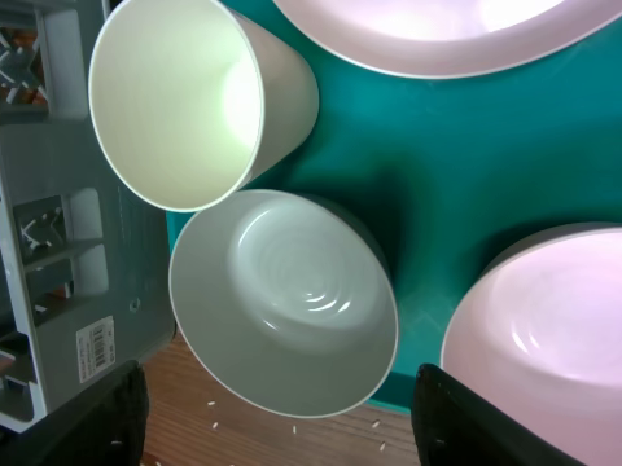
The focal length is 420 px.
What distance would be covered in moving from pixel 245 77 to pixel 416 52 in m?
0.085

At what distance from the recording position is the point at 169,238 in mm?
264

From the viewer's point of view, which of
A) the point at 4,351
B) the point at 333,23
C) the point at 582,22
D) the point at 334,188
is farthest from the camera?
the point at 4,351

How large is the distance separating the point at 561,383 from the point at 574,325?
0.030 meters

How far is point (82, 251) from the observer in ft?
0.682

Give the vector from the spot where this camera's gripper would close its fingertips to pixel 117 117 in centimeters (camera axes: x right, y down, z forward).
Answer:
(-6.8, -8.0, 6.3)

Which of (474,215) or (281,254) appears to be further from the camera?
(281,254)

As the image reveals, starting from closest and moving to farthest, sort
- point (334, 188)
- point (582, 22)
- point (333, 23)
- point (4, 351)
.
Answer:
1. point (582, 22)
2. point (333, 23)
3. point (334, 188)
4. point (4, 351)

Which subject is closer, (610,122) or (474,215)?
(610,122)

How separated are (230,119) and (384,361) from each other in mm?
143

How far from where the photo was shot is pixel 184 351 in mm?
300

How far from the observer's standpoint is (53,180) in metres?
0.186

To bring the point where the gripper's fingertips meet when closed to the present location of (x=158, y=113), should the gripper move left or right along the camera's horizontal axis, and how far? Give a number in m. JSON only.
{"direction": "left", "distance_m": 0.056}

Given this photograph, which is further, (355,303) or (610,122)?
(355,303)

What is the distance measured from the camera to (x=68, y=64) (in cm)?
18.6

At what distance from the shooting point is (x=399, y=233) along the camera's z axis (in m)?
0.218

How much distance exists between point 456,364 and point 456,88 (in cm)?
12.2

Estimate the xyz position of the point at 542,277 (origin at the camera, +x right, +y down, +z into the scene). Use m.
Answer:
(0.102, 0.020, 0.195)

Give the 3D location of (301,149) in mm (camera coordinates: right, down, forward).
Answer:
(-6, -44, 221)

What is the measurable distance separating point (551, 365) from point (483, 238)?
0.225 feet

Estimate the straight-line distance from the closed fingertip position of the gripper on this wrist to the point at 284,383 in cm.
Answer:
14.3

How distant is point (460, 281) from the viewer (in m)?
0.216

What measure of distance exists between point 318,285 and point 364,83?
0.361 feet

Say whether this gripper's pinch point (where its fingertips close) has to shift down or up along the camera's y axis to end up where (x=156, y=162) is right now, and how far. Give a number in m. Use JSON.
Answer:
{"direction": "up", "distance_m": 0.063}

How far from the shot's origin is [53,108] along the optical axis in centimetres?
18.5

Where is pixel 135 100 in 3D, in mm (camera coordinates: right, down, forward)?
(-70, -53, 162)

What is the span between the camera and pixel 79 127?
0.635 ft
